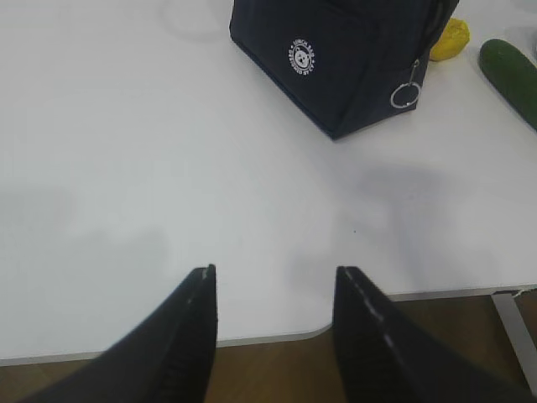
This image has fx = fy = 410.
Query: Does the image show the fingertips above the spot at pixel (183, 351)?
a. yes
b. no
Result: a. yes
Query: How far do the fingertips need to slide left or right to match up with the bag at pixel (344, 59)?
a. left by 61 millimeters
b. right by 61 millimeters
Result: b. right by 61 millimeters
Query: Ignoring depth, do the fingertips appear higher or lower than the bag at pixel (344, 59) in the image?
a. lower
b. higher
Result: a. lower
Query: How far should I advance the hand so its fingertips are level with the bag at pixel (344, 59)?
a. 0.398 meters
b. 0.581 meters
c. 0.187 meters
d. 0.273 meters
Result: d. 0.273 meters
